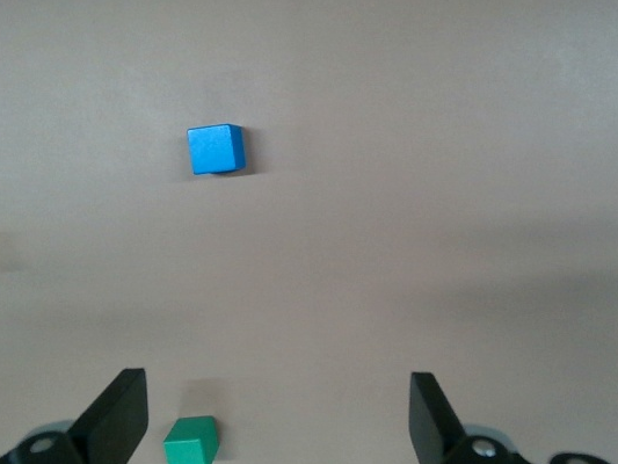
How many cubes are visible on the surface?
There are two cubes visible on the surface.
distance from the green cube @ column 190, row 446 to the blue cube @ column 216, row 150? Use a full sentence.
The blue cube @ column 216, row 150 lies at a distance from the green cube @ column 190, row 446 of about 35.0 cm.
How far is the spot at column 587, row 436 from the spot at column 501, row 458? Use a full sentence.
The straight-line distance between the spot at column 587, row 436 and the spot at column 501, row 458 is 57.8 cm.
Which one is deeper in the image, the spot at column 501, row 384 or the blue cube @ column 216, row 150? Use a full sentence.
Depth comparison of the blue cube @ column 216, row 150 and the spot at column 501, row 384: the farther is the spot at column 501, row 384.
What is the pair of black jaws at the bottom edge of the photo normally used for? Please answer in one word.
Gripping
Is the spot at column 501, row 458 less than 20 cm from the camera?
Yes.
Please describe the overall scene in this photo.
The photo shows a plain, greyish-beige surface with a blue cube in the upper left area and a green cube near the bottom edge. Two black gripper fingers extend into view from the lower left and lower right corners. Soft shadows fall across the otherwise empty surface.
